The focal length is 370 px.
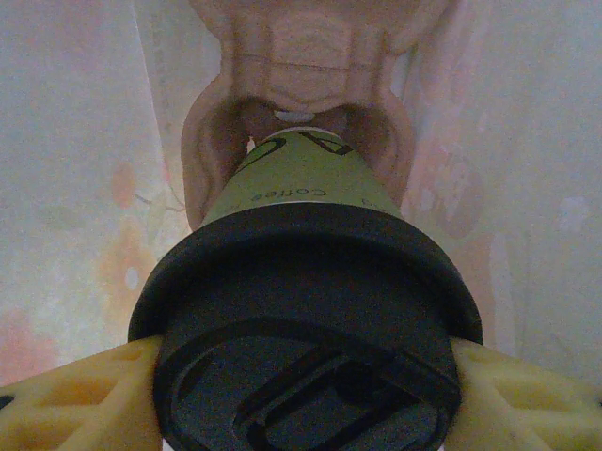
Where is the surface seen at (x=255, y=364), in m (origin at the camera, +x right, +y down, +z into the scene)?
(-0.008, 0.026, 0.070)

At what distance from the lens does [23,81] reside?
191mm

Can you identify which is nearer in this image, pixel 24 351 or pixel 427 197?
pixel 427 197

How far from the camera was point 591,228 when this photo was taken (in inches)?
9.78

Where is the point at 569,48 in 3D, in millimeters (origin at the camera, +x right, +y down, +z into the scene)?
(141, -93, 191)

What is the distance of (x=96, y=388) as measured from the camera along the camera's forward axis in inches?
2.78

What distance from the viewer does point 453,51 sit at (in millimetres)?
190

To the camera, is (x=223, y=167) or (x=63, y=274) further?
(x=63, y=274)

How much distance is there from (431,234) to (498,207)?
45 millimetres

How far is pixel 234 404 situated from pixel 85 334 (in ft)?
0.85

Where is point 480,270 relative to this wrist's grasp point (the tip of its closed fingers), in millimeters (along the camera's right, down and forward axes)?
(128, -2, 170)

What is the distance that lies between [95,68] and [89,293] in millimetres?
156

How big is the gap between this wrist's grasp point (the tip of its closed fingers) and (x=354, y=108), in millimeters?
114

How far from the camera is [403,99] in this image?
0.662 ft

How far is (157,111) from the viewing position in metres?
0.20

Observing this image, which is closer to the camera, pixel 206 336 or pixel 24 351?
pixel 206 336

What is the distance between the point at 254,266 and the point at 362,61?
4.47 inches

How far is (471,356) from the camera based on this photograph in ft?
0.26

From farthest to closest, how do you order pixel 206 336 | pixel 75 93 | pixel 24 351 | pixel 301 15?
pixel 24 351
pixel 75 93
pixel 301 15
pixel 206 336

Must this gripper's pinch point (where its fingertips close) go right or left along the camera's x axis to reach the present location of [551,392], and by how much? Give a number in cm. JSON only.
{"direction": "right", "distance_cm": 4.7}

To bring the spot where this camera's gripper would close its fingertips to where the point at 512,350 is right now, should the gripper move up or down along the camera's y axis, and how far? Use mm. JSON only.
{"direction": "down", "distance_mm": 72}

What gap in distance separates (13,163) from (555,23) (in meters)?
0.30

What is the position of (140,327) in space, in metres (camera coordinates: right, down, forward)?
(-0.037, 0.024, 0.086)

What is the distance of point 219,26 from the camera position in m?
0.14

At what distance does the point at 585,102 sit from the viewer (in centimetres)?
20.6

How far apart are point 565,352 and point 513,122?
0.22 metres

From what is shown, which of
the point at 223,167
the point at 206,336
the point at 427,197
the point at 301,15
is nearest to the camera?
the point at 206,336
